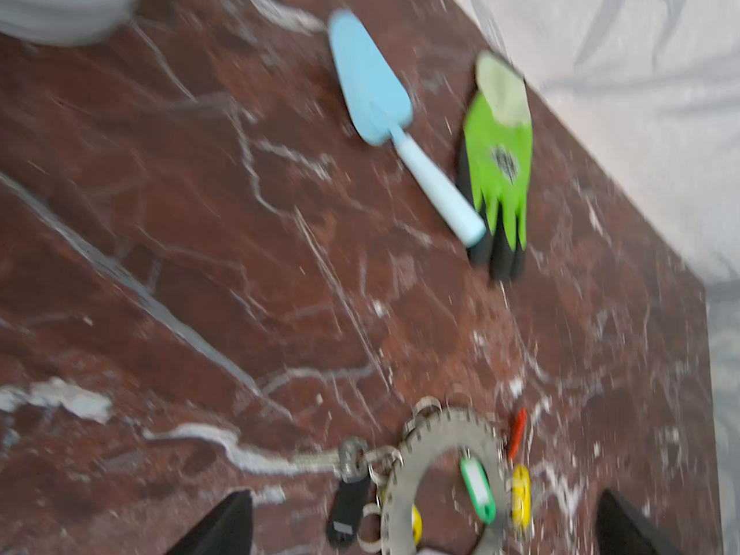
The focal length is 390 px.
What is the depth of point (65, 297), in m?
0.194
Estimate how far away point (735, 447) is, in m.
0.732
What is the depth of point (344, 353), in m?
0.283
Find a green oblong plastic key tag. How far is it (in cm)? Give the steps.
Position in the image: (473, 471)
Endpoints: (467, 457), (490, 522)
Span in pixels = √((490 − 467)² + (522 − 457)²) = 69 px
Real span ≈ 5.8 cm
Distance = focal length × real span ÷ span in pixels = 390 × 5.8 ÷ 69 = 32.8 cm
